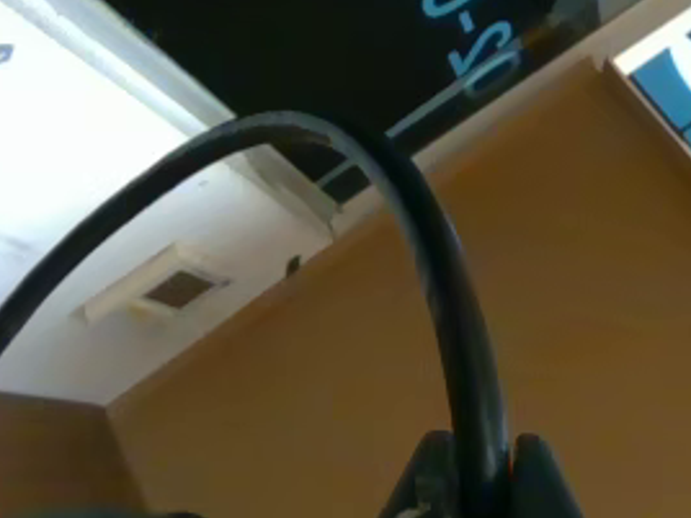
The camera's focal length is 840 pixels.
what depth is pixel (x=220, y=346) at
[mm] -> around 1155 mm
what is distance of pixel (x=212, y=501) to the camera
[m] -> around 1.099 m
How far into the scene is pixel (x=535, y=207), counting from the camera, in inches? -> around 40.6 in
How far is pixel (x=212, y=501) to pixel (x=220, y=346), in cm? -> around 19.1 cm
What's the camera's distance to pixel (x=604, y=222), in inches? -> around 38.8 in
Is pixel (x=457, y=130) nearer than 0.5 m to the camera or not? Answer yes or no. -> no
